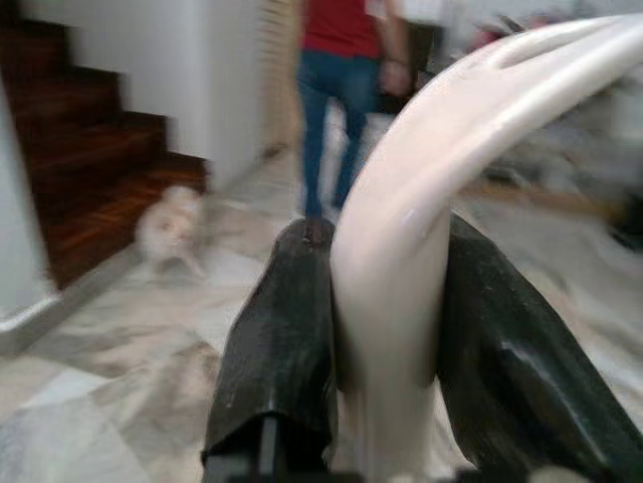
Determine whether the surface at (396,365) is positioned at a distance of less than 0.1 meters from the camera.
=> yes
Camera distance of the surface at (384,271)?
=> 0.061 meters
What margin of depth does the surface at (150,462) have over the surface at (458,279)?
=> 0.798 meters
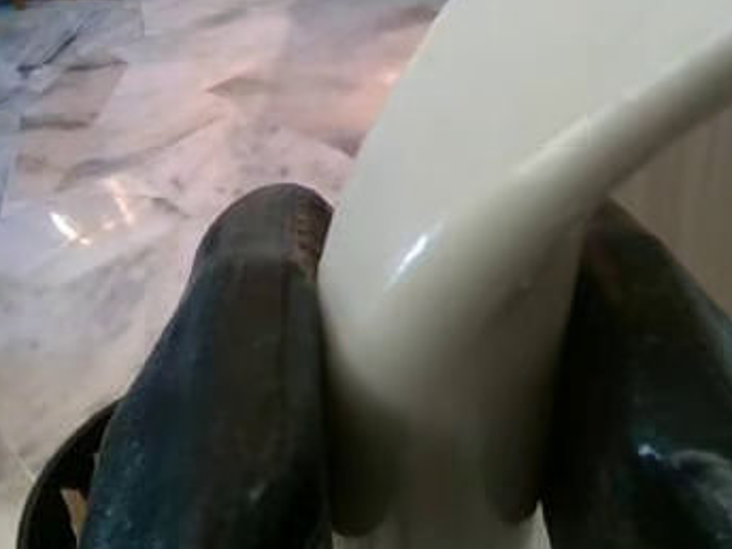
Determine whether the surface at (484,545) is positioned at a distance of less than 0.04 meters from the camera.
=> no
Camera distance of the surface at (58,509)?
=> 0.711 meters
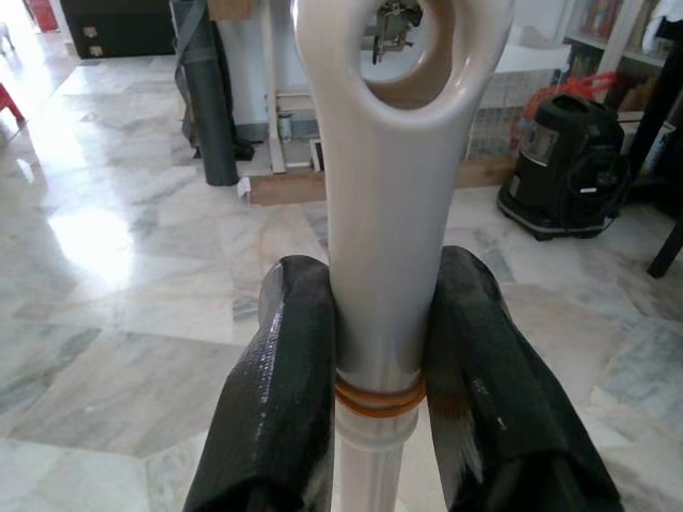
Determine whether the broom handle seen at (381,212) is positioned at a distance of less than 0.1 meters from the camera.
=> yes
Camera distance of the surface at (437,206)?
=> 0.070 meters
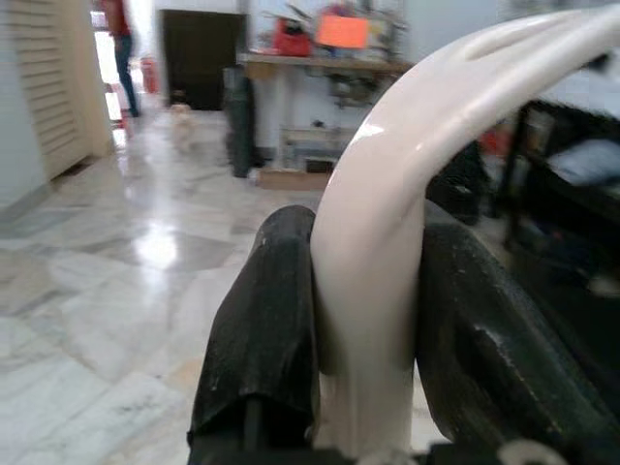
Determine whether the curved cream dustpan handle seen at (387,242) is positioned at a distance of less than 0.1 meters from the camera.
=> yes
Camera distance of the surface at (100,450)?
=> 0.854 meters
